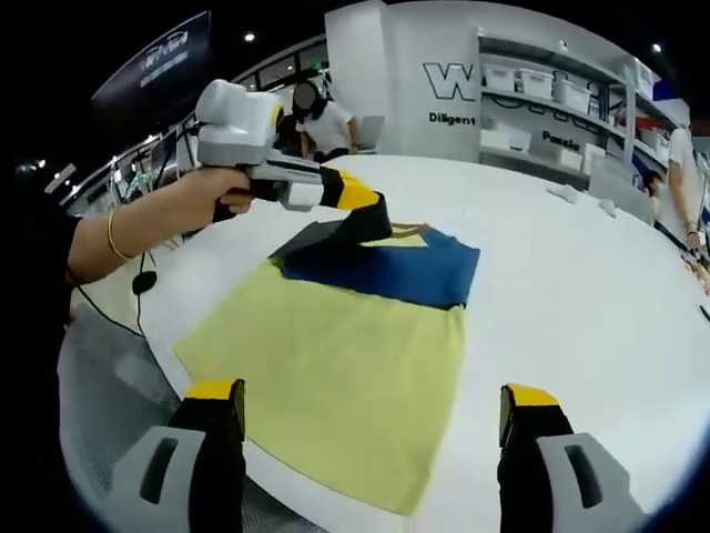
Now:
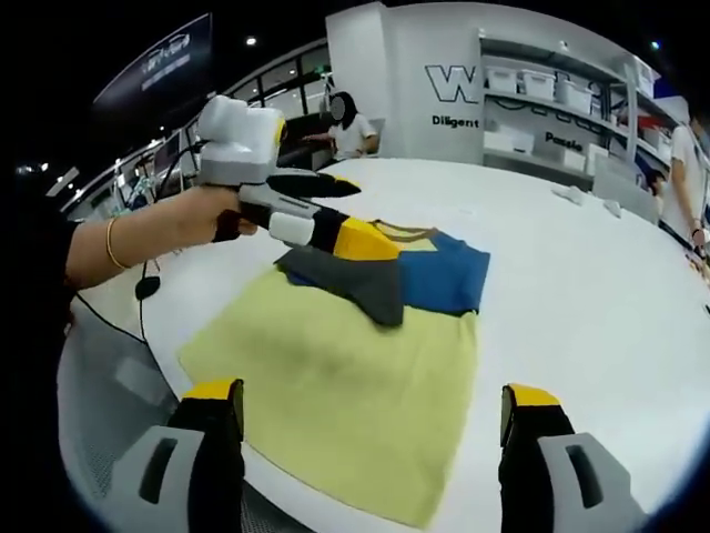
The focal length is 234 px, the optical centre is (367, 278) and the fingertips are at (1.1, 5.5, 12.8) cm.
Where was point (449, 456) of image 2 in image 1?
[435, 448]
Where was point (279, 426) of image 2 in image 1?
[273, 415]
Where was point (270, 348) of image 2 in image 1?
[266, 339]
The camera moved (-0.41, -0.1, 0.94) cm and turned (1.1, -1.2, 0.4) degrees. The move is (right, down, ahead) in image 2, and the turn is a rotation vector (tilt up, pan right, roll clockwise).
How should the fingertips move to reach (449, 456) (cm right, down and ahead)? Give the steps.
Same point in image 1: (435, 448)
Lens distortion: too large to triangulate
Depth ≈ 14.9 cm
Right of the camera ≈ 7.0 cm
Down from the camera ≈ 15.3 cm
From the fingertips = (right, down, depth) − fingertips = (7.0, 15.3, 14.9) − (1.1, 5.5, 12.8) = (5.9, 9.8, 2.1) cm
If I closed now, would that point be between the fingertips? no
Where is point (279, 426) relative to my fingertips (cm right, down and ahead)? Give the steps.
Same point in image 1: (273, 415)
Lens distortion: too large to triangulate
Depth ≈ 18.5 cm
Right of the camera ≈ -8.7 cm
Down from the camera ≈ 14.6 cm
From the fingertips = (right, down, depth) − fingertips = (-8.7, 14.6, 18.5) − (1.1, 5.5, 12.8) = (-9.8, 9.1, 5.7) cm
If I closed now, would that point be between the fingertips? no
